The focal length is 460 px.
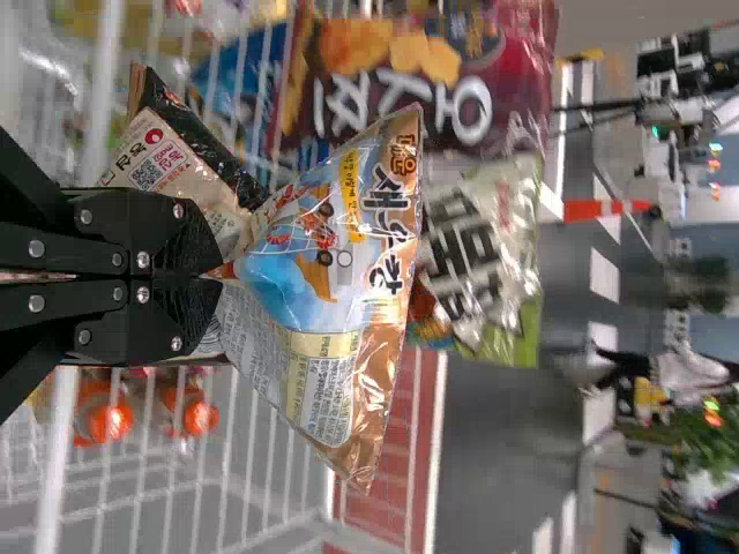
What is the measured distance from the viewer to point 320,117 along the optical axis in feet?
1.272

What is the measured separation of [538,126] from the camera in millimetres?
375

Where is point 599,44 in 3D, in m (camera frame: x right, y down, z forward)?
(1.007, -1.032, 2.016)

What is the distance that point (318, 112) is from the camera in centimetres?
38.7

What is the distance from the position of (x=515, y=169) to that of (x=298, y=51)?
218mm

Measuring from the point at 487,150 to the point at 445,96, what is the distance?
0.187 ft

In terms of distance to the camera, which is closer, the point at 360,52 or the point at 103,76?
the point at 103,76

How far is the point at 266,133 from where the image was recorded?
1.562 ft

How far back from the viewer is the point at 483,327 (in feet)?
1.138

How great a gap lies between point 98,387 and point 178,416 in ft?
0.297

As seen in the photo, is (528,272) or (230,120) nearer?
(528,272)

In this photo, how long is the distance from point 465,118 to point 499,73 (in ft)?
0.150

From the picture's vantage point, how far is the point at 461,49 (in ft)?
1.208

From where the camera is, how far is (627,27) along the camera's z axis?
1882 mm

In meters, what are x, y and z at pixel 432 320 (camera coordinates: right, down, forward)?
(0.044, 0.036, 0.352)

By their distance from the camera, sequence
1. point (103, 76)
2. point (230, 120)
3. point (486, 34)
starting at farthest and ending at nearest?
point (230, 120), point (486, 34), point (103, 76)

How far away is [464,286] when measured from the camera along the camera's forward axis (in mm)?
346

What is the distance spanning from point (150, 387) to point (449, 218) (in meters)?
0.358

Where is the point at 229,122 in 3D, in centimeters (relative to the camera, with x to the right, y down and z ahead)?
(-15.6, -16.3, 48.7)

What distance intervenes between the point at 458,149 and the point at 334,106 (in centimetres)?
11.1

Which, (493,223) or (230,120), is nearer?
(493,223)

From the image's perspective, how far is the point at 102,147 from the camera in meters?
0.291

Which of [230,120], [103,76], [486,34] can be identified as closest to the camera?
[103,76]
